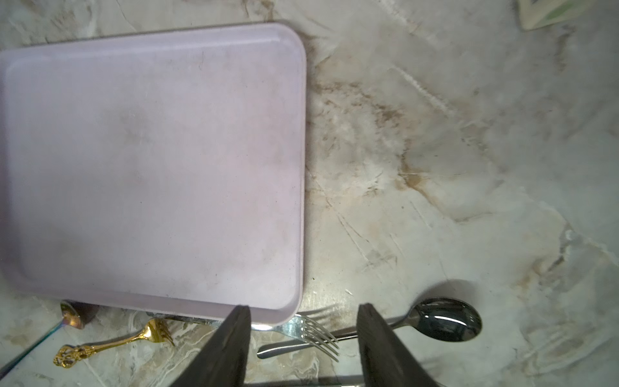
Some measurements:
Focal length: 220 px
How should I move, left or right, to get my gripper in line with the gold fork?
left

How should I move, left or right, to get my gripper in line with the white bottle?
right

Along the gripper's axis, how far is the white bottle ahead of the jaws in centimetres? Round it. Just the number.
14

